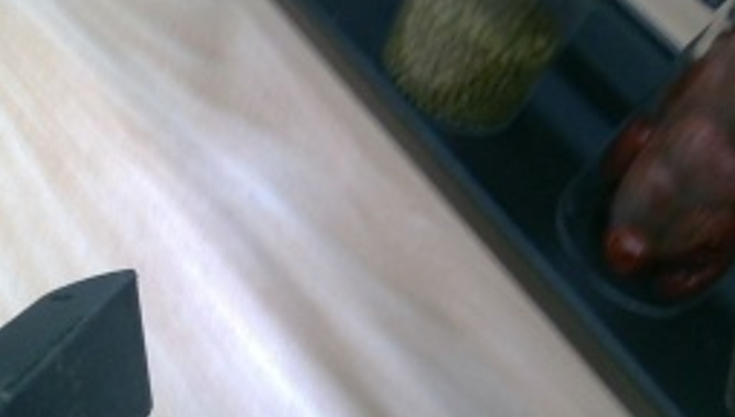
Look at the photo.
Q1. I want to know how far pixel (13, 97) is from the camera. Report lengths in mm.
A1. Looks like 218 millimetres.

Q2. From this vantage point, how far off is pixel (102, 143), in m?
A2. About 0.215 metres from the camera.

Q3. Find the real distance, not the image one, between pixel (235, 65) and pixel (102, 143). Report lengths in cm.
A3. About 6.4 centimetres, straight-line.

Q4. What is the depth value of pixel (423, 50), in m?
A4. Estimated at 0.226 metres.

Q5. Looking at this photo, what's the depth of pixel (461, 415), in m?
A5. Somewhere near 0.190 metres.

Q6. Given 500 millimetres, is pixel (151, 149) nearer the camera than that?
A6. yes

